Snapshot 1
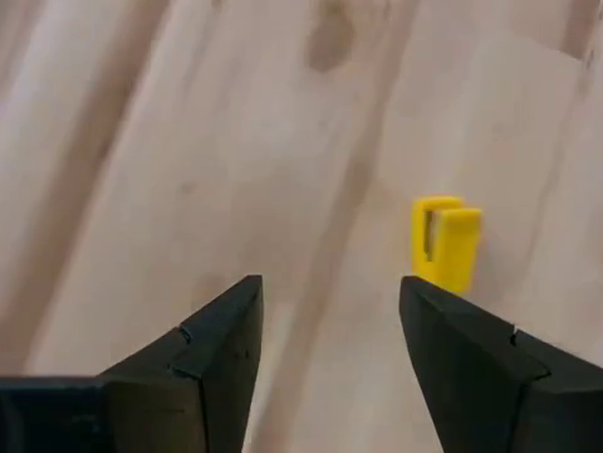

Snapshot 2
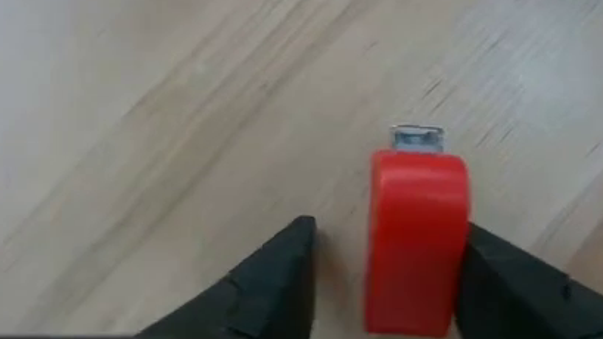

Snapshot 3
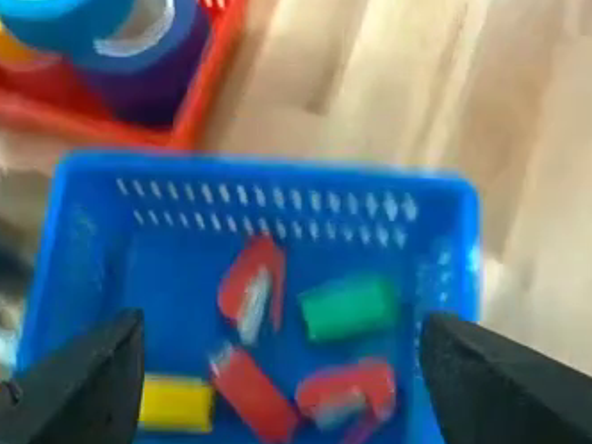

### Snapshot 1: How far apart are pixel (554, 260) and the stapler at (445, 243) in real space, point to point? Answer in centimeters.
Best guess: 7.1 cm.

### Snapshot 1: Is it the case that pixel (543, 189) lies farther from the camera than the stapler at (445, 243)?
yes

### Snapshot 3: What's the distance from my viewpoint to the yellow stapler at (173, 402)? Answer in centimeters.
21.6 cm from the camera.

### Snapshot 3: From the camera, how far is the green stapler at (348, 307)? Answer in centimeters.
That's 23.1 cm.

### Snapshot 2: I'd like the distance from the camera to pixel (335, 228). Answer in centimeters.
10.7 cm, roughly.

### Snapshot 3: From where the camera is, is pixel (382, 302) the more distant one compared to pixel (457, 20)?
no

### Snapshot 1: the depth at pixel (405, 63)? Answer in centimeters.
Depth: 17.5 cm.

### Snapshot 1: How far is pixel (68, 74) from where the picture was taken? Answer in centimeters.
It's roughly 15.2 cm from the lens.

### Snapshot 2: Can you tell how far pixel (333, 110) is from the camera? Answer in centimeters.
10.6 cm from the camera.

